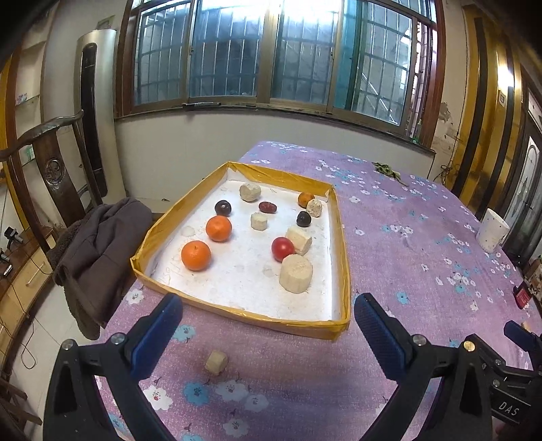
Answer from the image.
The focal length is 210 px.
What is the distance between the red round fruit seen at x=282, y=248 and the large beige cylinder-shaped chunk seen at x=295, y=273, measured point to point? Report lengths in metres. 0.05
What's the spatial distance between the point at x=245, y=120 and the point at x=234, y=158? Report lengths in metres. 0.30
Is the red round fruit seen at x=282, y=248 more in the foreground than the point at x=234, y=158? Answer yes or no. Yes.
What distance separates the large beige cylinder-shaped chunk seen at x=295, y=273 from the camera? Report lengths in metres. 0.22
